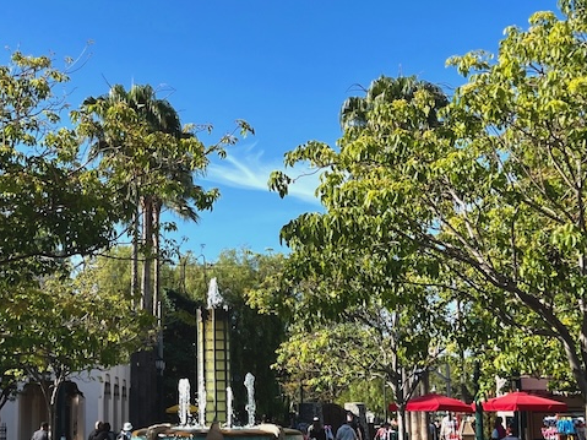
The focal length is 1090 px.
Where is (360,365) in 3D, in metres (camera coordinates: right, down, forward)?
(2.31, 5.07, 38.58)

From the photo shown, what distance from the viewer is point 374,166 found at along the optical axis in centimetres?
1288

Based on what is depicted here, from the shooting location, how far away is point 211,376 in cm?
2254

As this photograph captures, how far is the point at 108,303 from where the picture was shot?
18458 mm

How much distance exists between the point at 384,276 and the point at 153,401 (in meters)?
39.6

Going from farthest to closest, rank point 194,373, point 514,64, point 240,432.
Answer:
point 194,373 > point 240,432 > point 514,64

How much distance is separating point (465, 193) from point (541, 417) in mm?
27940

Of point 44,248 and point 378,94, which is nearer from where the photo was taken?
point 44,248

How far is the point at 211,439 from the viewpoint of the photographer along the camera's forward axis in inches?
633

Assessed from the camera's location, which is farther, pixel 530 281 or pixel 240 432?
pixel 240 432

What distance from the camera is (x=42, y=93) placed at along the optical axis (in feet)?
49.9

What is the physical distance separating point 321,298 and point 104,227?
3339 mm

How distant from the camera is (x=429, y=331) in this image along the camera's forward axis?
45.7ft

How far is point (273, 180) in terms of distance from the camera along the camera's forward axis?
45.3ft

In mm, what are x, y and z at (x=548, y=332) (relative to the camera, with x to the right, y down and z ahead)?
(3235, 1431, 14308)

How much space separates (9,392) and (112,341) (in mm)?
22000

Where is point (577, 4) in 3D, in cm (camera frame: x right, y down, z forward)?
(324, -248, 1270)

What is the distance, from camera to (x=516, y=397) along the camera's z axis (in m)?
28.8

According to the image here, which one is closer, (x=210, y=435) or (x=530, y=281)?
(x=530, y=281)

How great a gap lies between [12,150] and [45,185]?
2.26ft

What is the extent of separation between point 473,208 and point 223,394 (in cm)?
1095

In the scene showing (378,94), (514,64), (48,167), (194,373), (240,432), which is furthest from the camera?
(194,373)

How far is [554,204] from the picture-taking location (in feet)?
41.5
